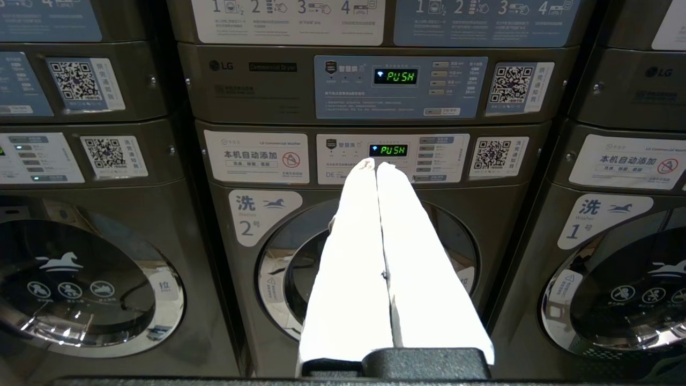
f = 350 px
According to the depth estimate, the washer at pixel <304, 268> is 0.831 m from the camera.
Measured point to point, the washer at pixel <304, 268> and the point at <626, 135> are 0.693 m apart.
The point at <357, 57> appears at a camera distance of 0.552 m.
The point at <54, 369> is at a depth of 1.006 m.
